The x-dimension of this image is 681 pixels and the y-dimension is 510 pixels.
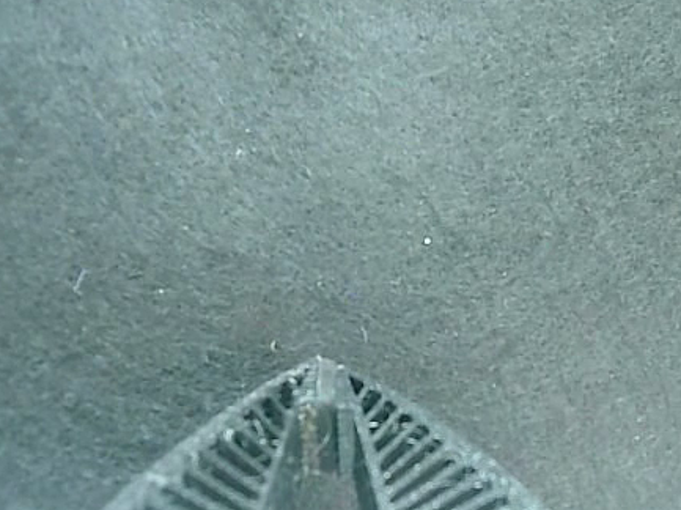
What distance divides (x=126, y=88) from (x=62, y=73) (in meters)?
0.012

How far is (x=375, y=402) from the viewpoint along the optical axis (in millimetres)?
121

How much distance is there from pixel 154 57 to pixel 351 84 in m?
0.041

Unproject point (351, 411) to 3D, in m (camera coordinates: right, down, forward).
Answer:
(0.002, 0.026, 0.119)

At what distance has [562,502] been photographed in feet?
0.490

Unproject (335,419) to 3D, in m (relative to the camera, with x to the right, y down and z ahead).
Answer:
(-0.001, 0.028, 0.122)

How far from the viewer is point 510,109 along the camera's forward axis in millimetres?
158

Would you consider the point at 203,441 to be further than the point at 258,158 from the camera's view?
No

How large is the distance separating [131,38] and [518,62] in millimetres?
83

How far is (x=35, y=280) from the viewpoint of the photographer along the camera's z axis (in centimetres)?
13.9

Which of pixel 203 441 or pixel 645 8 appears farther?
pixel 645 8

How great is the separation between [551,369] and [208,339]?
0.073 metres

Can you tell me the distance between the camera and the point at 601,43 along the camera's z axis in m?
0.162

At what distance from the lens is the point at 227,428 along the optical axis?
110mm

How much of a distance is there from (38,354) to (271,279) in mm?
46

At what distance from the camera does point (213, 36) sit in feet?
0.500

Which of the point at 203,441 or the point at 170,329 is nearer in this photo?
the point at 203,441

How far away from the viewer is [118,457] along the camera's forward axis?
0.136 m

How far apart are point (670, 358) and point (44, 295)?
13.2cm

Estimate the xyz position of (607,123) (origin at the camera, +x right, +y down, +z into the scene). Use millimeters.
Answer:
(61, -30, 160)

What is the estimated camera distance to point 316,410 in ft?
0.398
